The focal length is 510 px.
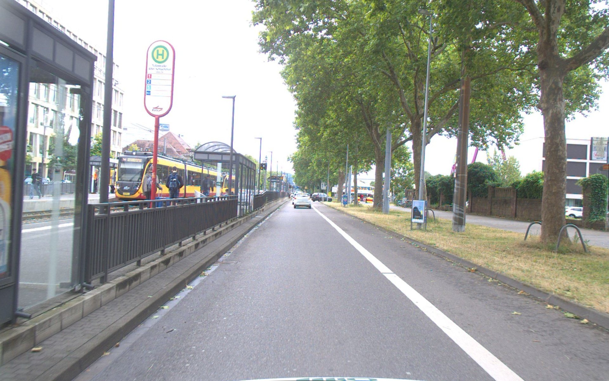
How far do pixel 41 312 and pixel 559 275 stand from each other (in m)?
8.61

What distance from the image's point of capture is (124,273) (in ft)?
23.7

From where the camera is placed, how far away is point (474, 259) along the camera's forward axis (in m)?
11.4

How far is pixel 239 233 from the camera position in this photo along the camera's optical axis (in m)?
17.5

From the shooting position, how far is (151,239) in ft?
27.3

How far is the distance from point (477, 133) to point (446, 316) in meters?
35.5

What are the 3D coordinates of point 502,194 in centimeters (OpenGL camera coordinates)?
(1500, -49, -3986)

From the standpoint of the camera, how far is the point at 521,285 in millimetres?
8517

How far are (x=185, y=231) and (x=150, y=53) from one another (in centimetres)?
358

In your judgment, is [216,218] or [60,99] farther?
[216,218]

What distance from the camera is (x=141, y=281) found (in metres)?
7.43

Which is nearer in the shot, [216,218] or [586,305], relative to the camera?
[586,305]

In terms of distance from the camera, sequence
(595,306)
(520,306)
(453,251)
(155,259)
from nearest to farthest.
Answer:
1. (595,306)
2. (520,306)
3. (155,259)
4. (453,251)

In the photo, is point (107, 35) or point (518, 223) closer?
point (107, 35)

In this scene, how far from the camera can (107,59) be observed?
22.1 ft

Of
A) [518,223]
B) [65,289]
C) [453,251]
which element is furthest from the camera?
[518,223]

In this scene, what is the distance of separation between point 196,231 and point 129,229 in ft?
16.1

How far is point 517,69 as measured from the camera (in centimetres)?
2302

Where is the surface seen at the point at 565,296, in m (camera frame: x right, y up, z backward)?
(3.68, -1.49, -7.35)

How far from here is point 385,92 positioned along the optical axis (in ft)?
110

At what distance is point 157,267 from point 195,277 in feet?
2.68

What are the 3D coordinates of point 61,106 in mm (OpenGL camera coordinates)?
(-2433, 760, -5029)

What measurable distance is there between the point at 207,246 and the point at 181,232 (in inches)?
92.5
